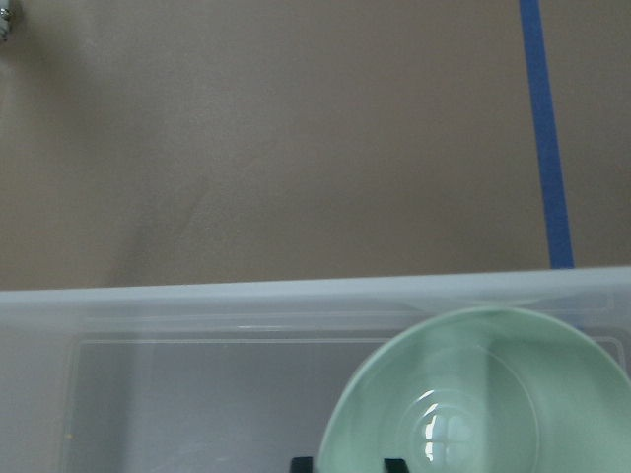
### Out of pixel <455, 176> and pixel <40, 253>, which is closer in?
Pixel <455, 176>.

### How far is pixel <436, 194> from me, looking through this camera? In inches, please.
About 9.5 in.

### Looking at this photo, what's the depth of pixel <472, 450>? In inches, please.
About 8.1 in.

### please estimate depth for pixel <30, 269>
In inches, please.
About 11.8 in.

